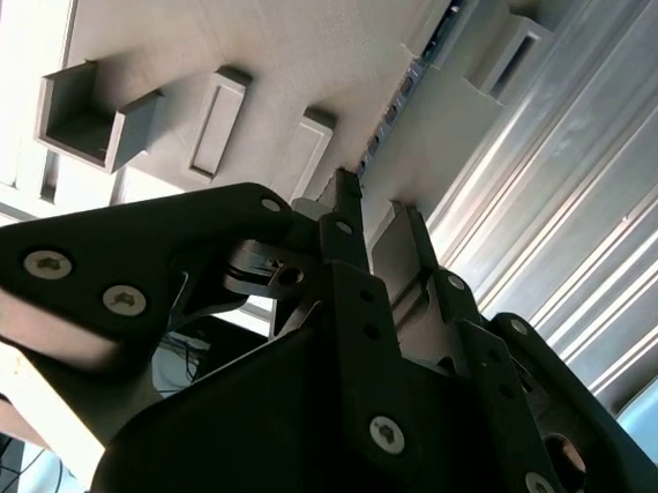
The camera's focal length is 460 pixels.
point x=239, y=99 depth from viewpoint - 23 centimeters
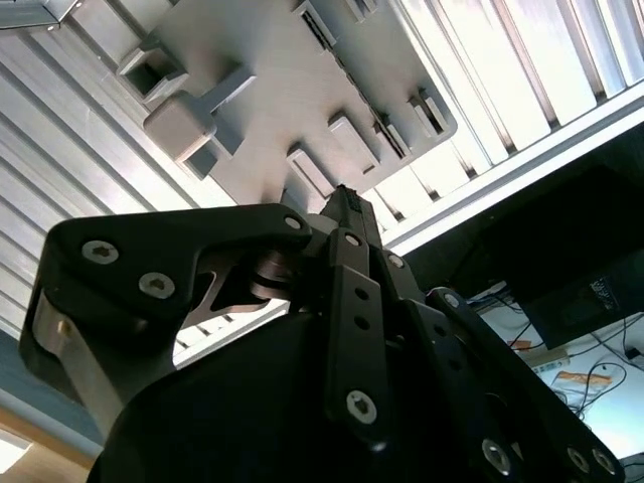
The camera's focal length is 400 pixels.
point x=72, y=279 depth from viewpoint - 7 centimeters
